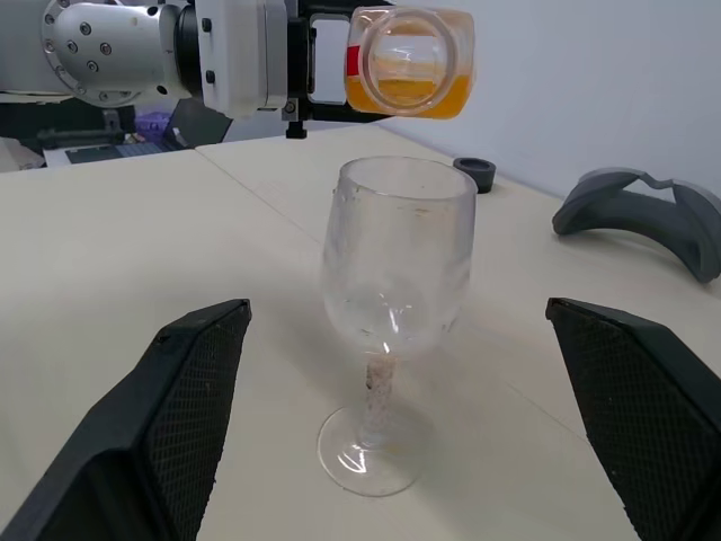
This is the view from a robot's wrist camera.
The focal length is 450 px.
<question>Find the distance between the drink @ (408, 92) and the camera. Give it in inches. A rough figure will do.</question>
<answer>The depth is 8 inches.</answer>
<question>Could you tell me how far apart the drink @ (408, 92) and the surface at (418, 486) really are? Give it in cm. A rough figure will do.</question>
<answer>Approximately 21 centimeters.</answer>
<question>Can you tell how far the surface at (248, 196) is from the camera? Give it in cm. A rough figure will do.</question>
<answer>Around 59 centimeters.</answer>
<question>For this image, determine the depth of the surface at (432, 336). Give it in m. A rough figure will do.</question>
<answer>The depth is 0.20 meters.</answer>
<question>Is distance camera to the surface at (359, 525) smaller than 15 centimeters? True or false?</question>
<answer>False</answer>
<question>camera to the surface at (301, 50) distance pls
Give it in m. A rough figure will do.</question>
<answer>The camera is 0.22 meters from the surface at (301, 50).</answer>
